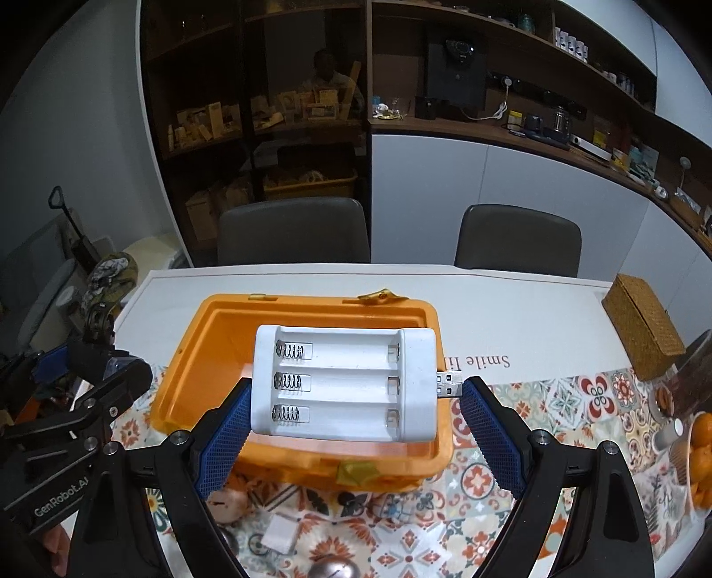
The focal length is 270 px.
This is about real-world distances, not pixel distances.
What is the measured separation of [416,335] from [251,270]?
574 millimetres

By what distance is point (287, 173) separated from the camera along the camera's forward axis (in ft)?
3.429

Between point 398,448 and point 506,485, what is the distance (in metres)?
0.281

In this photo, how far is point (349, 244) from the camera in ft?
2.082

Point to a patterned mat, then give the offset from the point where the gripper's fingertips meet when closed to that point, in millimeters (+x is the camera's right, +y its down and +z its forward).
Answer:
(556,427), offset (310, 155, 192)

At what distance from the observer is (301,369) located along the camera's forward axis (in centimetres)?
10.9

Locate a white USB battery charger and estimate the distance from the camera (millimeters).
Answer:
[343, 383], 108 millimeters

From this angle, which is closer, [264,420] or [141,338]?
[264,420]

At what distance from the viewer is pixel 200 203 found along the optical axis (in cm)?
100.4

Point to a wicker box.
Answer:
[645, 325]

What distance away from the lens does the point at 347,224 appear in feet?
2.019

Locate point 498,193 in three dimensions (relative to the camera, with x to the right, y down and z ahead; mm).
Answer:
(503, -412, 847)

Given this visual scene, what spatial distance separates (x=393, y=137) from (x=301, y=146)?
59.0 centimetres

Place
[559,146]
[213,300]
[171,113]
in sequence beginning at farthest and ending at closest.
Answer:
[559,146] → [171,113] → [213,300]

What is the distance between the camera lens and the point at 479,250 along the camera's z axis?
0.580 metres

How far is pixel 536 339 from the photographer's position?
0.449 metres

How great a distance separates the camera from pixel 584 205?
2.757 ft

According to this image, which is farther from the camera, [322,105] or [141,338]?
[322,105]

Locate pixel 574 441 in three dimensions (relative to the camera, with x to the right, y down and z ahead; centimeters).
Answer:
(34.0, 21.5, 29.7)

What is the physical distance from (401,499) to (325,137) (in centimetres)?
146.4
